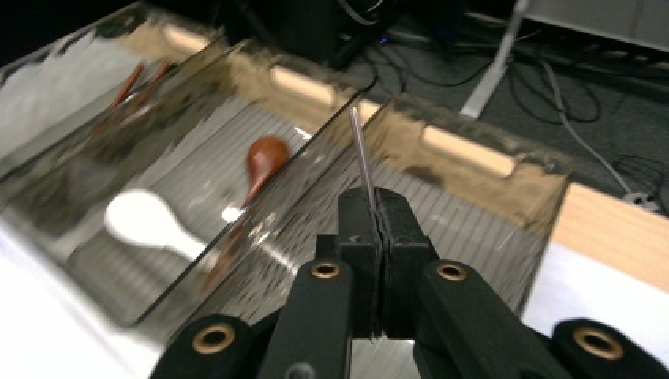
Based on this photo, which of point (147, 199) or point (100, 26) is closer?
point (147, 199)

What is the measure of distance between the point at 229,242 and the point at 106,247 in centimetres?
15.3

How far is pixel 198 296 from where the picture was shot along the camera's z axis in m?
0.232

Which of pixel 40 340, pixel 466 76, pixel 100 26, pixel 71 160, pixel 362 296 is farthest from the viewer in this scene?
pixel 466 76

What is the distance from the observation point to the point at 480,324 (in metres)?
0.055

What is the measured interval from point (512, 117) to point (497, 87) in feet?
0.604

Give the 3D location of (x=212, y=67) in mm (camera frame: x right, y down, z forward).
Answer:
(-134, -135, 377)

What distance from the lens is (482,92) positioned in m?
1.403

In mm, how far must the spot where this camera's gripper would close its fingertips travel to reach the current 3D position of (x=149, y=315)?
156

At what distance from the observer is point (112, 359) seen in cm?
25.1

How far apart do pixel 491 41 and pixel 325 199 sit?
66.75 inches

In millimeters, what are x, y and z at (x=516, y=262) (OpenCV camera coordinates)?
(150, 60, 280)

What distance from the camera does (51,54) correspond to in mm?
377

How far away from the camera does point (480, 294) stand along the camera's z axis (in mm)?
62

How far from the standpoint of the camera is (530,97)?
140.2cm

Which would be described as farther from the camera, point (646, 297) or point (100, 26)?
point (100, 26)

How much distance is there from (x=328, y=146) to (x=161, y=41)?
0.321 metres

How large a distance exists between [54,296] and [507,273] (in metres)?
0.375

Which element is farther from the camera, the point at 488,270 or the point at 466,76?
the point at 466,76

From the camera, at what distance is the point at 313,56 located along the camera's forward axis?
4.772 ft

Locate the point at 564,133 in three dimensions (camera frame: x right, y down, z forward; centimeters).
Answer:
(86.3, -21.1, 127.8)

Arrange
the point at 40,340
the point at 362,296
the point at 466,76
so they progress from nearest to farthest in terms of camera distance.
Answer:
the point at 362,296 → the point at 40,340 → the point at 466,76

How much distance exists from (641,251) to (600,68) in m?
1.607

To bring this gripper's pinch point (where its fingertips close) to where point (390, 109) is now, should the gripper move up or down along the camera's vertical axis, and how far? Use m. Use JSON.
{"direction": "up", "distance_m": 0.079}

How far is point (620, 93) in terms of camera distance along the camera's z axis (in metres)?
1.383

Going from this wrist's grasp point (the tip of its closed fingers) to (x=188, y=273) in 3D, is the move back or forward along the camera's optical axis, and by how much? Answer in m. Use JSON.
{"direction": "forward", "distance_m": 0.098}

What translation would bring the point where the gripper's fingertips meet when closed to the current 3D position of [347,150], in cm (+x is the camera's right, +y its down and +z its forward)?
(0.3, -3.9, 17.1)
